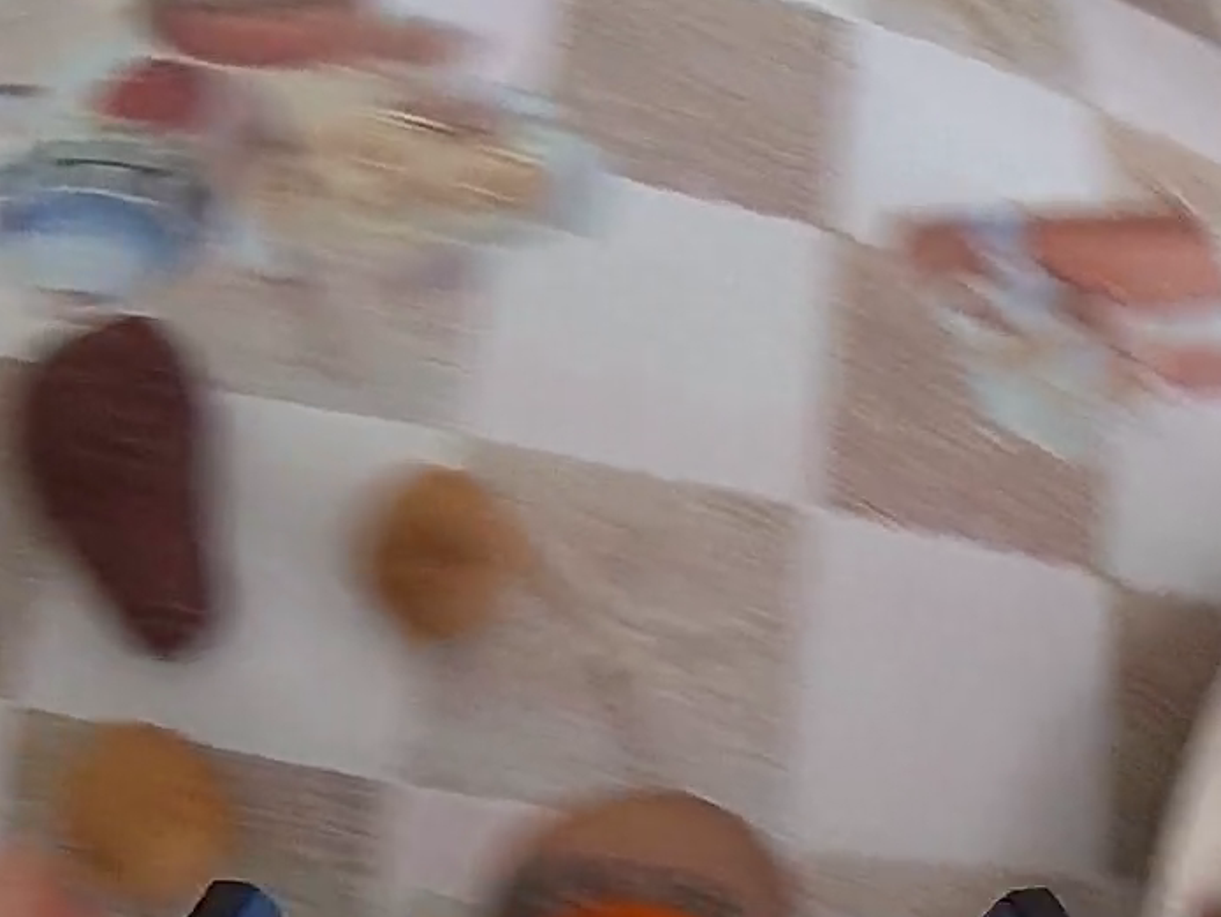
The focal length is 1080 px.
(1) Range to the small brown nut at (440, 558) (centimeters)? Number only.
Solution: 16.1
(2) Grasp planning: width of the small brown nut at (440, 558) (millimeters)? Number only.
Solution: 24
